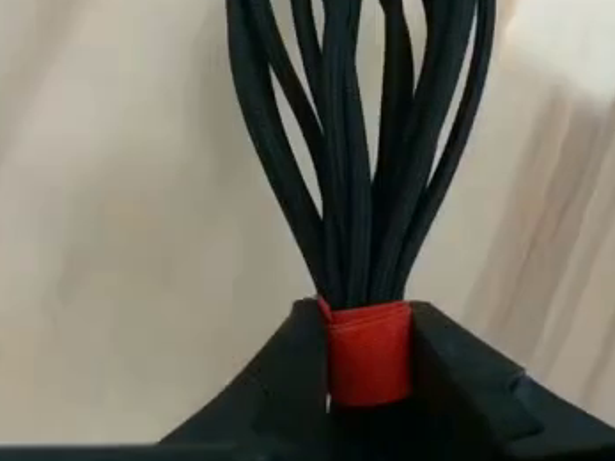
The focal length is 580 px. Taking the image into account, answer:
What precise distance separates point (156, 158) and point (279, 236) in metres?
0.034

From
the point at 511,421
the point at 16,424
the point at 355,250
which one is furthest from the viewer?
the point at 16,424

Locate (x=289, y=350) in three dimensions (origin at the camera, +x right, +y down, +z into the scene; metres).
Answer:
(-0.002, 0.017, 0.082)

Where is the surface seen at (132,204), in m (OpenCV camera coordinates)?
(-0.039, -0.006, 0.128)

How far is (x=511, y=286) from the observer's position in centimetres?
15.8

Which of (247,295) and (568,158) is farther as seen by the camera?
(568,158)

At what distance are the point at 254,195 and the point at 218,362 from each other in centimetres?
4.0

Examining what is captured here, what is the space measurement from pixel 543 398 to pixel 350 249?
0.038 meters

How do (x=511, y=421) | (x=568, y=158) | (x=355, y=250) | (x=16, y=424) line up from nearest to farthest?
(x=511, y=421) → (x=355, y=250) → (x=16, y=424) → (x=568, y=158)

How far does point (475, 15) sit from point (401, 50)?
0.014 m

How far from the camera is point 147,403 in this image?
0.131 meters

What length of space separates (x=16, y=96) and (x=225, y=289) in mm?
61

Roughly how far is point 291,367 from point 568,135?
4.90 inches

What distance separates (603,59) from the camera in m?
0.166

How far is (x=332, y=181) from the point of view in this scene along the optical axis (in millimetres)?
96

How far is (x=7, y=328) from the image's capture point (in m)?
0.122

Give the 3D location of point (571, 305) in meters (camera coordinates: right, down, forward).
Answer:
(0.077, 0.022, 0.165)

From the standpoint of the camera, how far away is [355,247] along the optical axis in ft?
0.312

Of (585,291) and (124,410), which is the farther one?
(585,291)

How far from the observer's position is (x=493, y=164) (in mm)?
156

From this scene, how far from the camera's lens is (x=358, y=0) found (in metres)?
0.096

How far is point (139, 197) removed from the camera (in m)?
0.129
